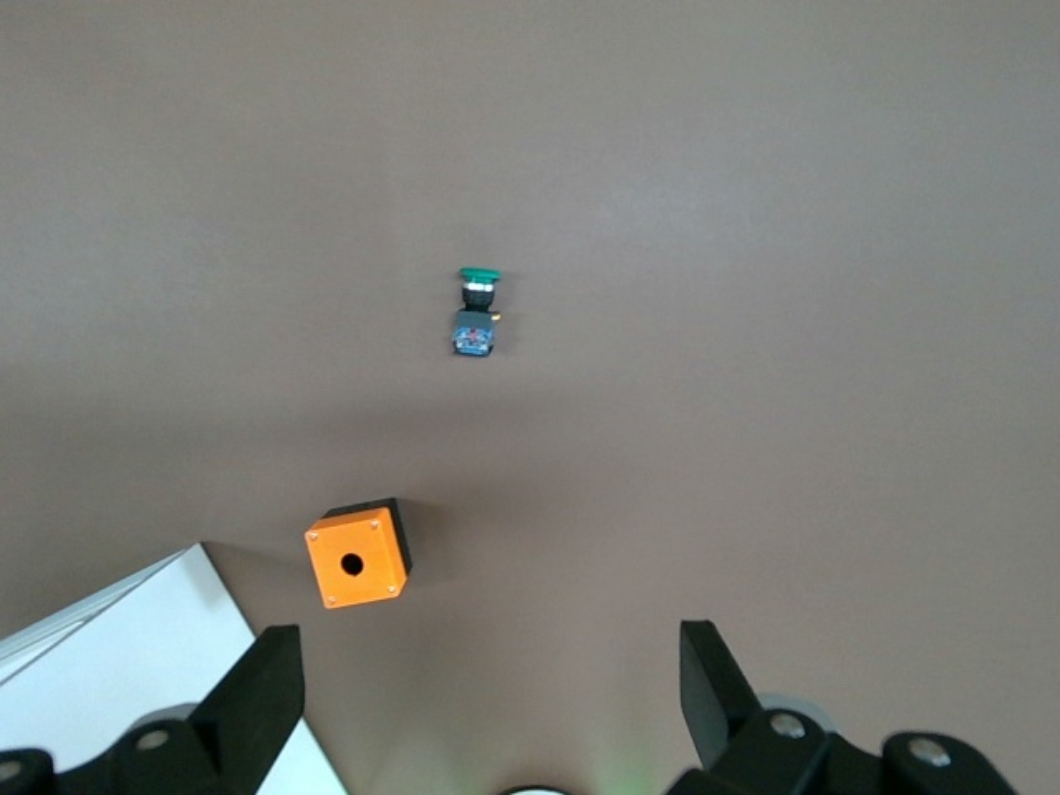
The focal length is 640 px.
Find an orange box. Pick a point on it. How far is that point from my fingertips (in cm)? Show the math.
Where the fingertips would meet: pixel (491, 633), depth: about 16.4 cm
Orange box: pixel (358, 547), depth: about 58.7 cm
Forward = object depth - fingertip depth = 58.7 - 16.4 = 42.3 cm
Right of the fingertips: about -15.0 cm
Down from the fingertips: about 7.5 cm
Total distance = sqrt(forward^2 + right^2 + down^2) = sqrt(42.3^2 + (-15.0)^2 + 7.5^2) = 45.5 cm
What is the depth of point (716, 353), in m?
0.607
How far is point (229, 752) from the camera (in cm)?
11.5
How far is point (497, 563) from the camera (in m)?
0.651
